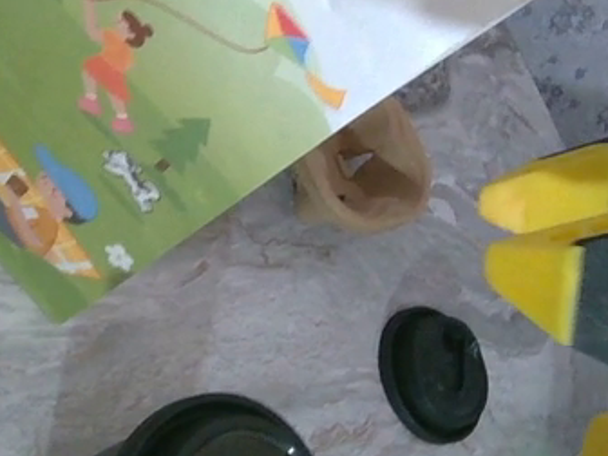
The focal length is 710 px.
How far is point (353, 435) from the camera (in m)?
0.421
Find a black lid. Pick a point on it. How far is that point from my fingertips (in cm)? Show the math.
Where the fingertips would meet: at (225, 454), depth ≈ 9.3 cm
Black lid: at (433, 371), depth ≈ 45.2 cm
Forward = object depth - fingertip depth = 45.2 - 9.3 = 35.9 cm
Right of the fingertips ≈ 13.8 cm
Down from the fingertips ≈ 8.3 cm
Total distance = sqrt(forward^2 + right^2 + down^2) = sqrt(35.9^2 + 13.8^2 + 8.3^2) = 39.3 cm
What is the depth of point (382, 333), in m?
0.465
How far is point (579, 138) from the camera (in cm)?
75.9
